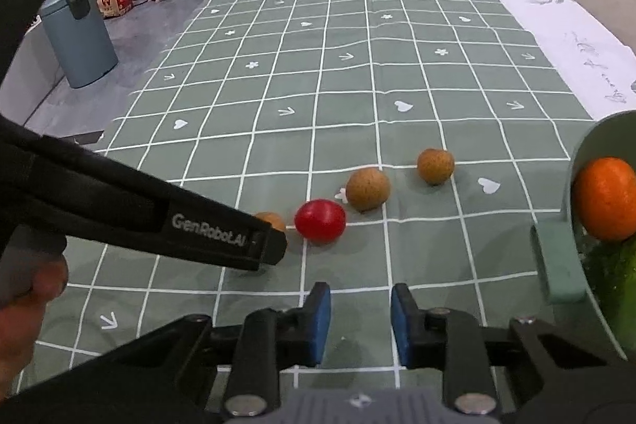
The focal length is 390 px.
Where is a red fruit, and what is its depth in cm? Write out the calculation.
Location: (319, 221)
Edge pixels: (294, 221), (345, 221)
Span in pixels = 345 - 294 = 51 px
True span ~ 3.0 cm
Depth = focal length * true span / span in pixels = 390 * 3.0 / 51 = 22.9 cm
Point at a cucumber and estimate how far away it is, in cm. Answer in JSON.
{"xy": [633, 298], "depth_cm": 13.3}
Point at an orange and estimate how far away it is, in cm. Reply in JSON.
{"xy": [609, 195], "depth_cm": 15.9}
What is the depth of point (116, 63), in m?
1.32
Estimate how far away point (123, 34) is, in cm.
154.6
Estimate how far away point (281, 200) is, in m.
0.26
